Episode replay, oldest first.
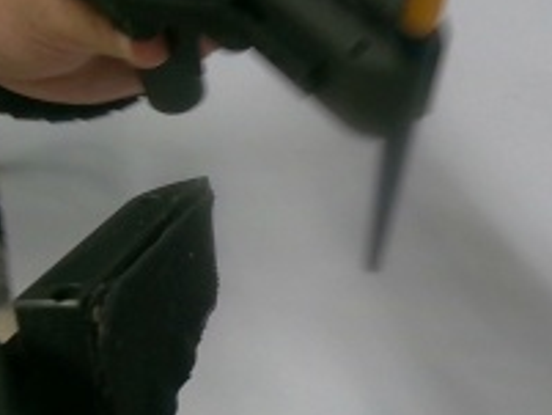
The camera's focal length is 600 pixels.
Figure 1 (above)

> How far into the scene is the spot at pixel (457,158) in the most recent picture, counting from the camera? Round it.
35 cm
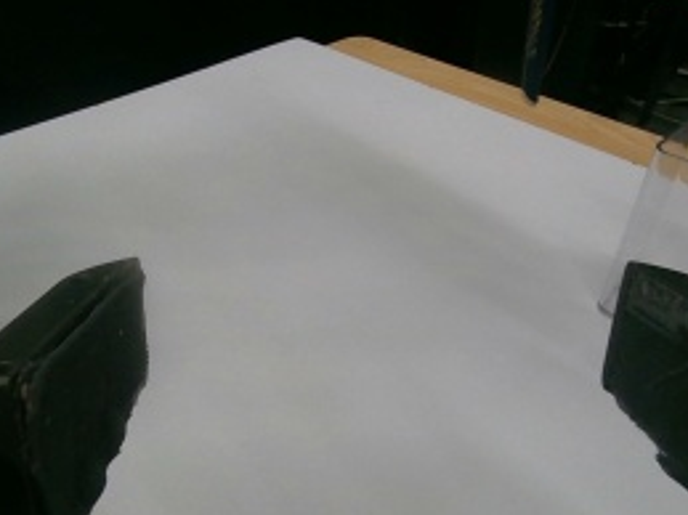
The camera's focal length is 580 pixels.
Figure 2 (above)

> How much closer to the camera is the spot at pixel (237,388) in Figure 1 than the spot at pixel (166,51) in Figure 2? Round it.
79 cm
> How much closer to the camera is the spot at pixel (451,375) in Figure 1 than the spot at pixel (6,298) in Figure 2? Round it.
7 cm
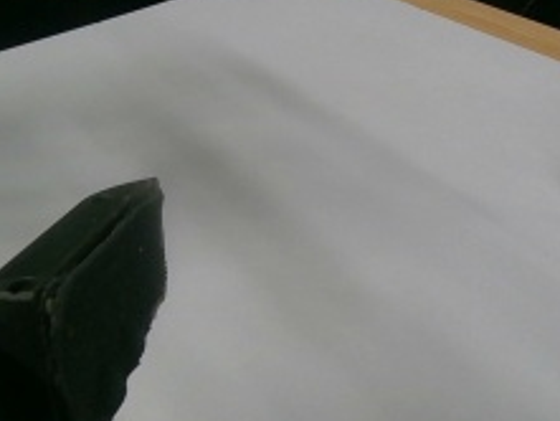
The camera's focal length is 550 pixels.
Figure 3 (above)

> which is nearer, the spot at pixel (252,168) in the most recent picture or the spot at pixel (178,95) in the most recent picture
the spot at pixel (252,168) in the most recent picture
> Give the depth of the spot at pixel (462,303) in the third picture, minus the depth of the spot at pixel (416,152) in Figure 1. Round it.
-9 cm
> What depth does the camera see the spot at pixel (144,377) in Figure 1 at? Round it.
8 cm
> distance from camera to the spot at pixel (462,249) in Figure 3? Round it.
29 cm
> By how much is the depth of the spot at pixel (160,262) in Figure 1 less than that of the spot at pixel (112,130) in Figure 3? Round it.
33 cm
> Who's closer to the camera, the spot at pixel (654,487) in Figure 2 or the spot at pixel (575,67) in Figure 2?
the spot at pixel (654,487) in Figure 2
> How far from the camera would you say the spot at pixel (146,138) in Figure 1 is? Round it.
42 cm
